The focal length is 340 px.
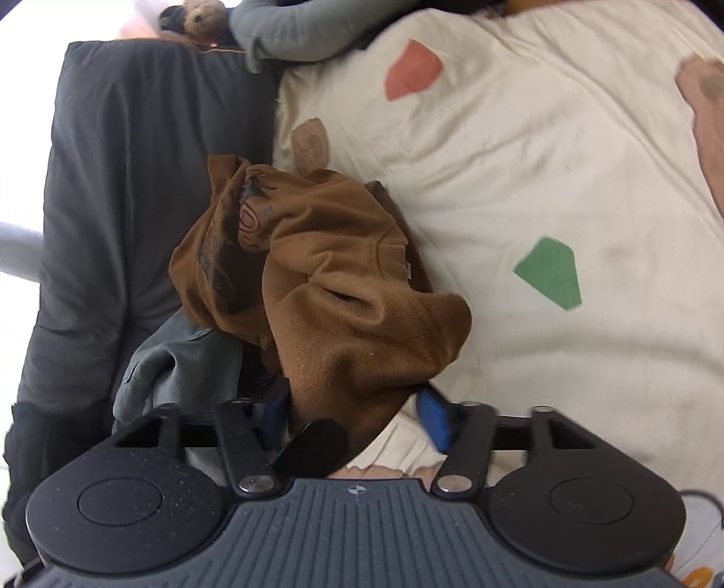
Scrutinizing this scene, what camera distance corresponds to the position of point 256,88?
38.9cm

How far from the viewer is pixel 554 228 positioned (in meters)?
0.195

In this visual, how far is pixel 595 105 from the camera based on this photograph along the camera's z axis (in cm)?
17.2

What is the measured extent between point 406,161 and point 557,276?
0.176m

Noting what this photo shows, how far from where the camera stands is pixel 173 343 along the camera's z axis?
0.315 m

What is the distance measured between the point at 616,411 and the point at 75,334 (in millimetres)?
640

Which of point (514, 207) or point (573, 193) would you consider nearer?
point (573, 193)

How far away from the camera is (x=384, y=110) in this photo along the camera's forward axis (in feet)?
0.997

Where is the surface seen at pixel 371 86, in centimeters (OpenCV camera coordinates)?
(1.2, -24.1, 30.9)

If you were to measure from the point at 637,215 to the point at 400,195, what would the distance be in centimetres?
20.1

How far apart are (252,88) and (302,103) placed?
0.079 m

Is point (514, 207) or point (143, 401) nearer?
point (514, 207)

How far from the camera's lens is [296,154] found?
1.362 feet

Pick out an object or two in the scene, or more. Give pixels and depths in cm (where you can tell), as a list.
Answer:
- dark grey cushion (113, 180): 36.8 cm
- teddy bear (195, 16)
- grey garment (180, 362): 30.8 cm

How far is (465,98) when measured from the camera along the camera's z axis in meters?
0.259

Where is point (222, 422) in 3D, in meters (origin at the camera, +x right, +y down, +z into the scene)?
(-0.036, 0.030, 0.078)

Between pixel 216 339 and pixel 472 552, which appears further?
pixel 216 339

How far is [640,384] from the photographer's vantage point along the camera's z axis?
0.450 ft
